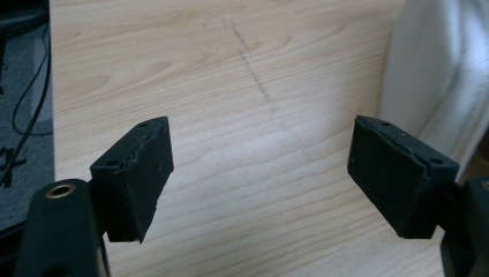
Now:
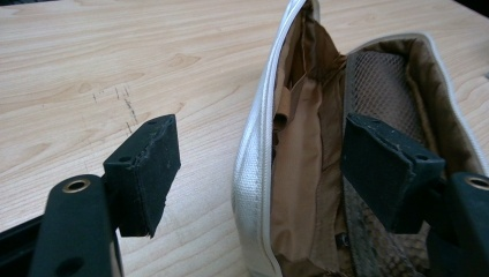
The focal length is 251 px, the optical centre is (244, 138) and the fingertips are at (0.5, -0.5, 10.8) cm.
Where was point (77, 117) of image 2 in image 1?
[191, 41]
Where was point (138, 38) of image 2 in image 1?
out of view
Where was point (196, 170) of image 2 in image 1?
[312, 98]
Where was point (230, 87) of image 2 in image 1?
[335, 25]
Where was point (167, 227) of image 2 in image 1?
[292, 146]
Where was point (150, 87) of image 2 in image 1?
[255, 19]
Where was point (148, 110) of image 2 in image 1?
[257, 40]
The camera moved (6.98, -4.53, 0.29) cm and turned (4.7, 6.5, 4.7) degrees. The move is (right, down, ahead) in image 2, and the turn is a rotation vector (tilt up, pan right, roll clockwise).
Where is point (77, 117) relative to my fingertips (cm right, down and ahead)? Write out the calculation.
In image 1: (191, 41)
Lens distortion: small
Corrected for the turn = (191, 41) rotated by (-4.7, -6.5, -4.7) degrees = (155, 67)
Disparity in x = 155 - 77 = 78 px
Pixels from centre = 155 - 244 = -89 px
Depth = (focal length * move right - pixels from centre * move ahead) / disparity = (251 * 6.98 - (-89) * 0.29) / 78 = (1751.98 - (-25.81)) / 78 = 1777.79 / 78 = 22.8 cm
Right of the camera ~ -15.3 cm
Down from the camera ~ -2.0 cm
From the fingertips = (right, down, depth) - fingertips = (-15.3, -2.0, 22.8) - (0.5, -0.5, 10.8) = (-15.8, -1.5, 12.0) cm
Between the fingers? no
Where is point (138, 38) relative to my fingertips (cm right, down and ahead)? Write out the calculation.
In image 1: out of view, so can't triangulate
Depth ~ 30.3 cm
Right of the camera ~ -12.9 cm
Down from the camera ~ -12.2 cm
From the fingertips = (right, down, depth) - fingertips = (-12.9, -12.2, 30.3) - (0.5, -0.5, 10.8) = (-13.4, -11.7, 19.5) cm
Between the fingers? no
